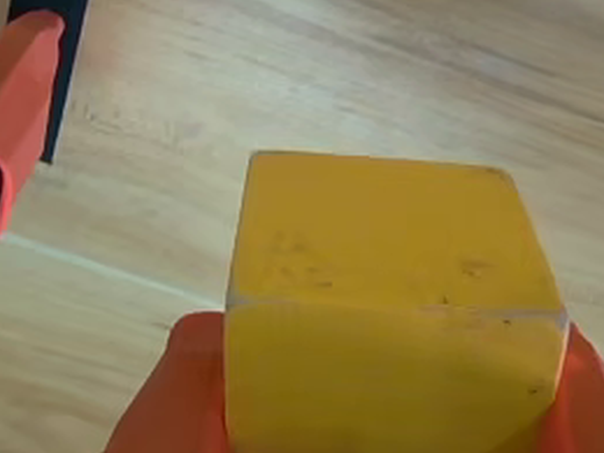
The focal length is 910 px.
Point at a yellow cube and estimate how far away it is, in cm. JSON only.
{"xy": [396, 324], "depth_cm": 11.5}
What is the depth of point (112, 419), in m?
0.314
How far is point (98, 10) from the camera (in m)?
0.242
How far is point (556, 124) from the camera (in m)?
0.250
